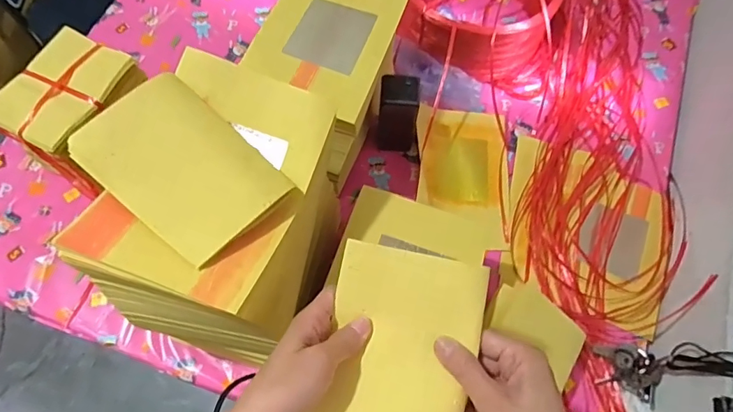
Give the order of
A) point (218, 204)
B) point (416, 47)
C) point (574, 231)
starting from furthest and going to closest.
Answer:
point (416, 47), point (574, 231), point (218, 204)

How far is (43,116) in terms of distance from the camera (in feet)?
1.962

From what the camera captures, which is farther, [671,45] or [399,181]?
[671,45]

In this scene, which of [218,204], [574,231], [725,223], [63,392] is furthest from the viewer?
[63,392]

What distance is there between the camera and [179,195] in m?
0.411

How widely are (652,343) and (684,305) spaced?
0.228ft

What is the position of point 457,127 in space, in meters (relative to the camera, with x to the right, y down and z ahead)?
(0.147, -0.127, 0.762)

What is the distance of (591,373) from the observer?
0.613 m

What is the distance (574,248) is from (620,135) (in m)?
0.220

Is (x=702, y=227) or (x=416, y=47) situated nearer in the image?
(x=702, y=227)

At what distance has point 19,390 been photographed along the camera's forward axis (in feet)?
4.179

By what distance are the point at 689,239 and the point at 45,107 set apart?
877 mm

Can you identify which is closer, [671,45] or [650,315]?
[650,315]

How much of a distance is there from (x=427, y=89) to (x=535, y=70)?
0.646 ft

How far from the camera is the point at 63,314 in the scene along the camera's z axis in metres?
0.622

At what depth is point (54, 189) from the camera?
2.295 feet

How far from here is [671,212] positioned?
0.717 metres

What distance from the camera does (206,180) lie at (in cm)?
42.0

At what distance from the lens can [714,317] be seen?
21.68 inches

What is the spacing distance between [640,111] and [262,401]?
29.97 inches

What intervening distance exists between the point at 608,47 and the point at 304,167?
665mm

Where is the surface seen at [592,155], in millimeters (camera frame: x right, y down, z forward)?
(352, -79, 736)

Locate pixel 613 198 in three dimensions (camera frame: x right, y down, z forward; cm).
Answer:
(37.4, -1.1, 71.5)
